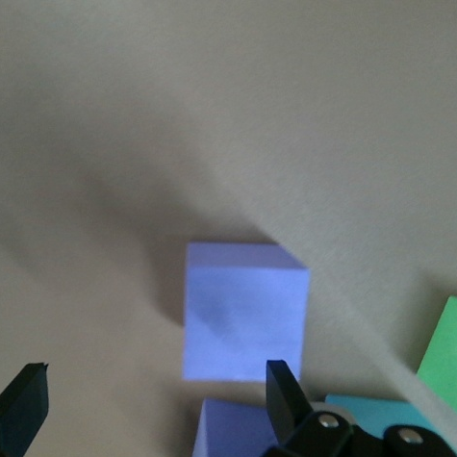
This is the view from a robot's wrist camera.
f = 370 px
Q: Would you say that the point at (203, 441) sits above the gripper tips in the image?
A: no
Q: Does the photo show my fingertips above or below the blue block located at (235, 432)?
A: above
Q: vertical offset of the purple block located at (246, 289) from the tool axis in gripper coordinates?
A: 0.030 meters up
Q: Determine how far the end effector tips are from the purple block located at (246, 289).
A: 0.056 meters
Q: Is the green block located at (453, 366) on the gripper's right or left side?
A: right
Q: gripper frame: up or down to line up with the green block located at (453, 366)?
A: down
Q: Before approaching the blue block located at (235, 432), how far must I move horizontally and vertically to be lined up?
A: 0.044 meters right and 0.071 meters down
